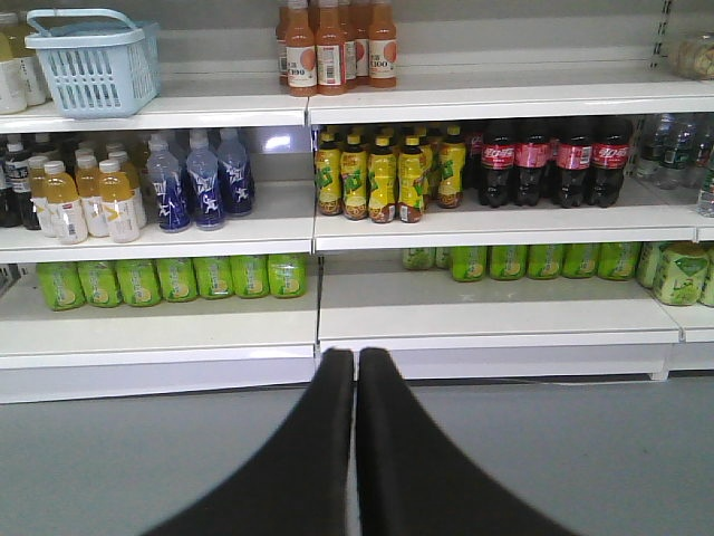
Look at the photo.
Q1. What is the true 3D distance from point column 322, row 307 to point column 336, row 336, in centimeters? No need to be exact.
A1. 11 centimeters

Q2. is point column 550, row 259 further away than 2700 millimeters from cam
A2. nope

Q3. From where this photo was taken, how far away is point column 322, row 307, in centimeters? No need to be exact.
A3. 137 centimeters

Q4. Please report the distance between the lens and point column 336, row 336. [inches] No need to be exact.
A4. 50 inches

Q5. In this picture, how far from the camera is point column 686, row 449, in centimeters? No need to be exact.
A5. 124 centimeters

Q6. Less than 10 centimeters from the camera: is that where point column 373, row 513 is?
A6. yep

